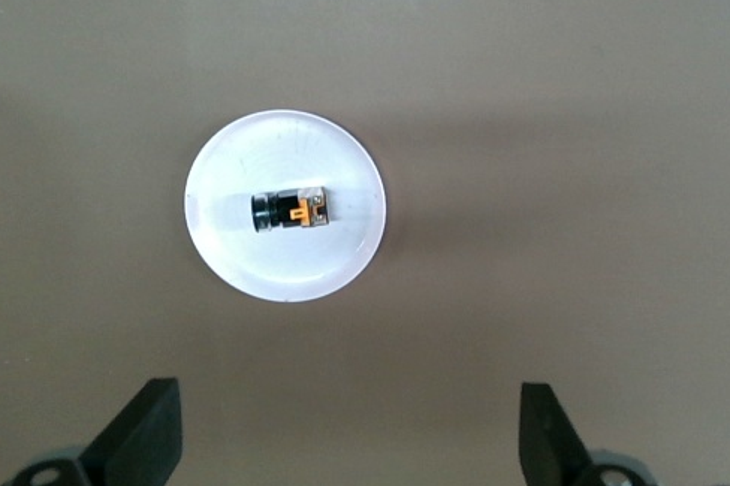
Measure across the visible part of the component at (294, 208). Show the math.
Actual span ~ 6.6 cm
Edges: (252, 213), (326, 205)
Span in the image = sqrt((326 - 252)**2 + (213 - 205)**2) = 74 px
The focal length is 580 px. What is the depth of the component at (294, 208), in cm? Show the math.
Distance from the camera = focal length * actual span / span in the image = 580 * 6.6 / 74 = 51.7 cm
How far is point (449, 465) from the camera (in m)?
0.632
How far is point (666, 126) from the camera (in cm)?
54.7
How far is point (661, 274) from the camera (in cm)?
58.4
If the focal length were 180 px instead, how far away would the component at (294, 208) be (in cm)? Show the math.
Distance from the camera = focal length * actual span / span in the image = 180 * 6.6 / 74 = 16.1 cm
